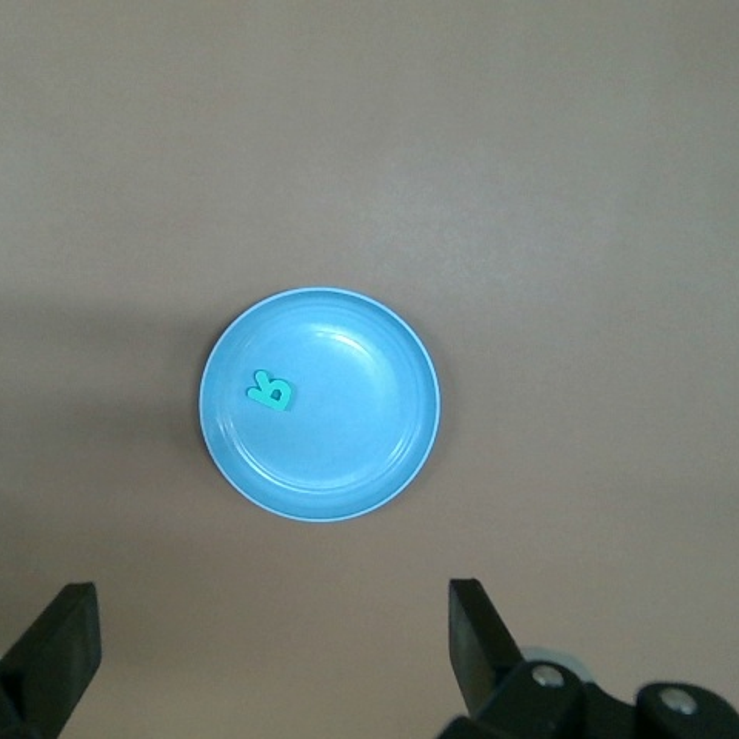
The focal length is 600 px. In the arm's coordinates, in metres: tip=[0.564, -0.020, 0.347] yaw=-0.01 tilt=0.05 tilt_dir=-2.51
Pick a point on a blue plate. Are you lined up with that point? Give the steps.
Blue plate: at (319, 404)
Where the gripper would land: (313, 383)
Offset right in the image ≈ 0.005 m
Offset up in the image ≈ -0.018 m
Image right, in the arm's axes = (cos(yaw), sin(yaw)) = (cos(-0.01), sin(-0.01)) = (1.000, -0.010)
Image up, in the arm's axes = (-sin(yaw), cos(yaw)) = (0.010, 1.000)
Move = offset right × image right + offset up × image up = 0.005 × (1.000, -0.010) + (-0.018) × (0.010, 1.000) = (0.005, -0.018) m
Goal = tip + move = (0.564, -0.020) + (0.005, -0.018) = (0.569, -0.038) m
Distance to move = √(0.005² + (-0.018)²) = 0.019 m
Lined up (within 0.02 m)? 0.019 < 0.02, so yes
